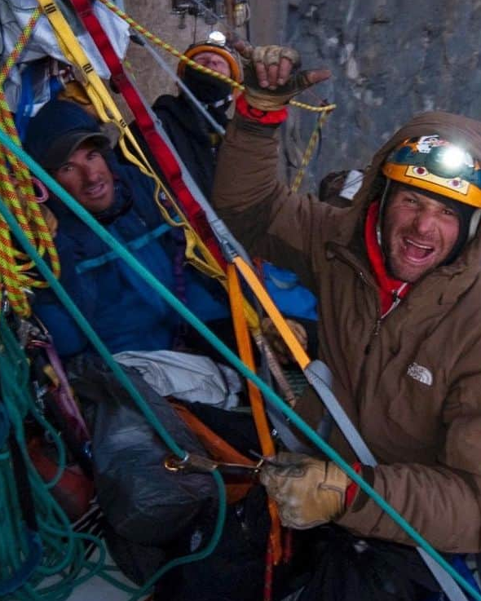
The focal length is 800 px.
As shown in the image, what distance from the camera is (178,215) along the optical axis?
6.99ft

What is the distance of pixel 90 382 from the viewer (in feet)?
6.81

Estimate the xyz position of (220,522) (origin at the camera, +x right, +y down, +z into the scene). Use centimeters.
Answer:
(-4, 52, 194)

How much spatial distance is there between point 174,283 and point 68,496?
24.6 inches

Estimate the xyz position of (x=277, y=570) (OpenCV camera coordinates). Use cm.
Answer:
(10, 68, 209)

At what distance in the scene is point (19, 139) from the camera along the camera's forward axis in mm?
1998

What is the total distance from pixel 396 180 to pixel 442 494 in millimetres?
718

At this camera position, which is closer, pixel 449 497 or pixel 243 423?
pixel 449 497

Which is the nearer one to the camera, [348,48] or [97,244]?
[97,244]

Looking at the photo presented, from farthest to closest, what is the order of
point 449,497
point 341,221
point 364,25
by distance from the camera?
point 364,25, point 341,221, point 449,497

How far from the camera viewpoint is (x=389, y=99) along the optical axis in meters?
5.92

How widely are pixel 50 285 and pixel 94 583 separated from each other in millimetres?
1110

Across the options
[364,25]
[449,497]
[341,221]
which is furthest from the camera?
[364,25]

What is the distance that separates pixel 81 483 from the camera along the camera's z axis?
7.21 feet

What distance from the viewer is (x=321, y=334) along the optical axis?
211cm

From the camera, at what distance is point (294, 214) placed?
84.9 inches

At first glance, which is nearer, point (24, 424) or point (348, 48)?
point (24, 424)

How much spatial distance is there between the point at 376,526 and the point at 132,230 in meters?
1.08

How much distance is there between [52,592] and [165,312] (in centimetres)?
79

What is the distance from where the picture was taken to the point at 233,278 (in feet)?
6.18

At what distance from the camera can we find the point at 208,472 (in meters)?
1.98

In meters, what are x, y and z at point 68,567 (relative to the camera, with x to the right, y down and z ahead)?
(-0.46, 0.72, 2.31)

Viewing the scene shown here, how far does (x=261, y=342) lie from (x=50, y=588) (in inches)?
36.2
